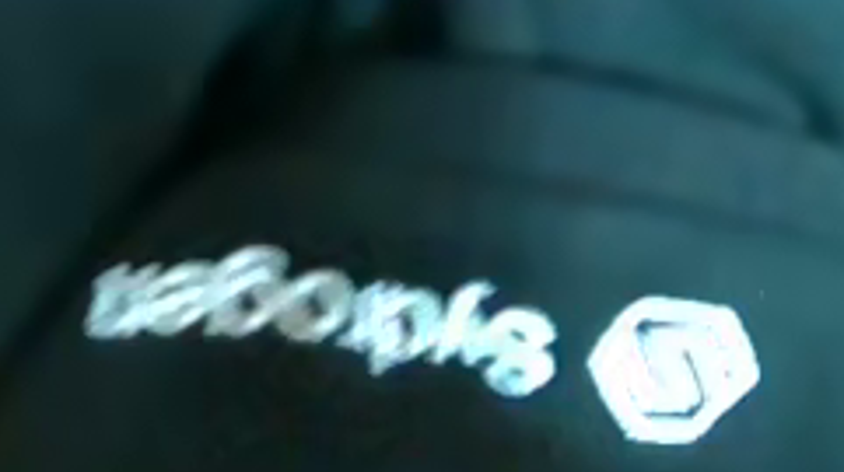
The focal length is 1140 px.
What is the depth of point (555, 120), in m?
0.129
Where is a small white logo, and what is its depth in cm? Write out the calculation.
Pixel: (674, 361)
Edge pixels: (613, 418), (731, 310)
Apparent size = sqrt((731 - 613)**2 + (418 - 310)**2) = 160 px
Physical size ~ 1.9 cm
Depth = focal length * physical size / apparent size = 1140 * 1.9 / 160 = 13.5 cm
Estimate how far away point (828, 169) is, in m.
0.138
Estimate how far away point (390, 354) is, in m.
0.122
